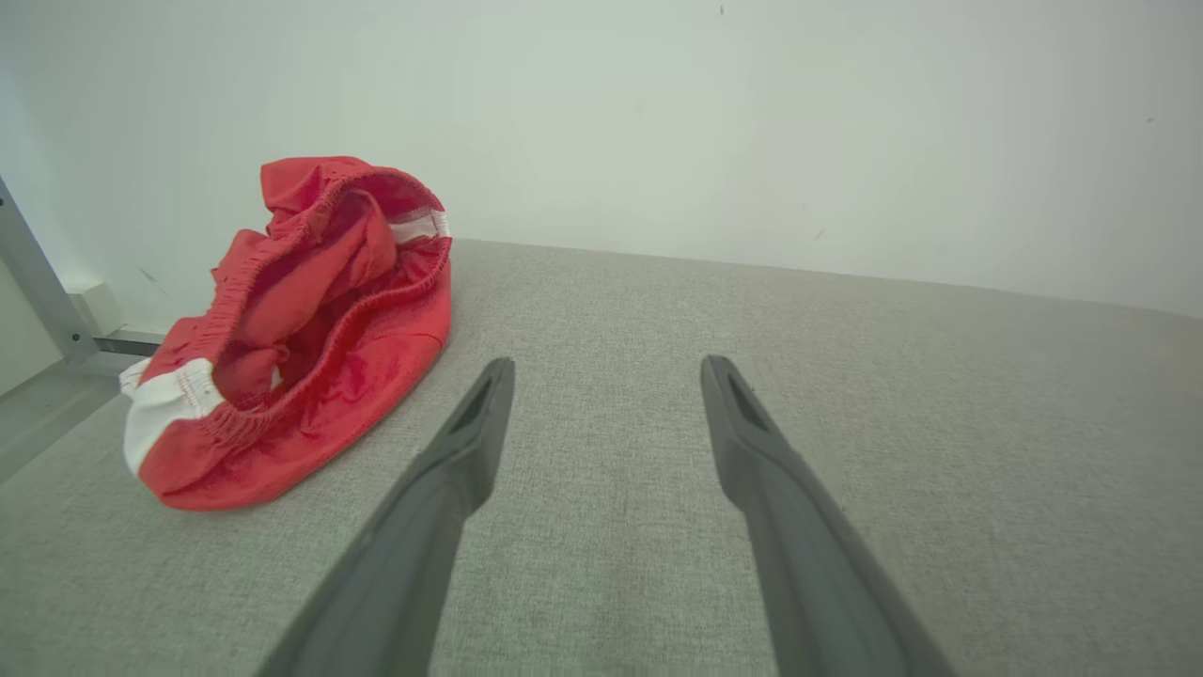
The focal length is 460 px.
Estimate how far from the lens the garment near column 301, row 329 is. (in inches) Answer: about 9.7 inches
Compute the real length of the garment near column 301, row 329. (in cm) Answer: about 20.4 centimeters
